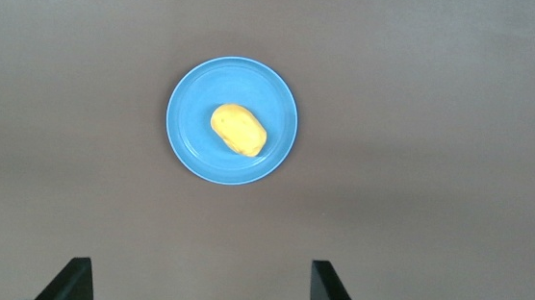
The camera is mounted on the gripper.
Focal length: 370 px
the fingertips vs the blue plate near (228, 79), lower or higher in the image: Lower.
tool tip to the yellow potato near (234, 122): 38.3 centimetres.
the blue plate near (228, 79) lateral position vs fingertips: 1.3 centimetres to the right.
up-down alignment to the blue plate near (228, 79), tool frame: 9.4 centimetres up.
